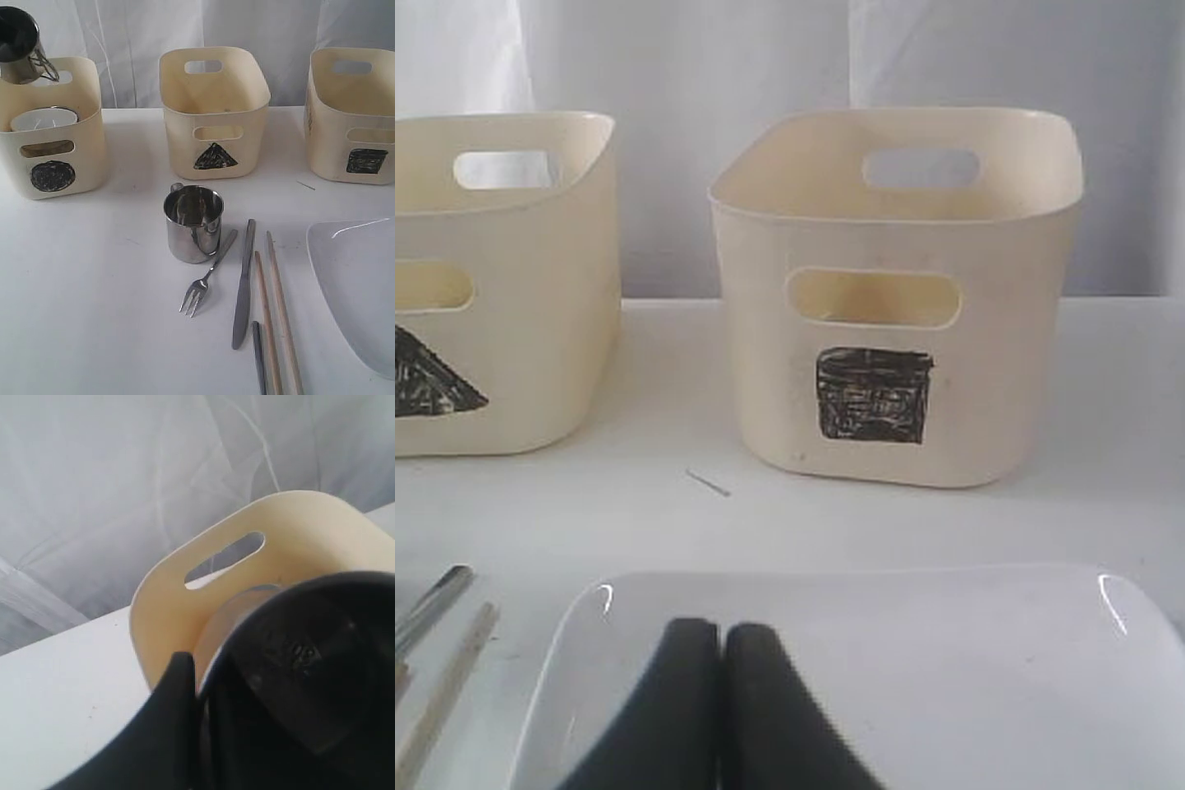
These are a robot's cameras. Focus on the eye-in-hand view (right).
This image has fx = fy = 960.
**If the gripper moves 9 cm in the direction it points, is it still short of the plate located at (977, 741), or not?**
yes

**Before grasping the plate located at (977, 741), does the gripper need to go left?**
no

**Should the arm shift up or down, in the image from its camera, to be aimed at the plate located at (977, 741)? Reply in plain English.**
The gripper, to aim squarely at the plate located at (977, 741), must move in the image down.

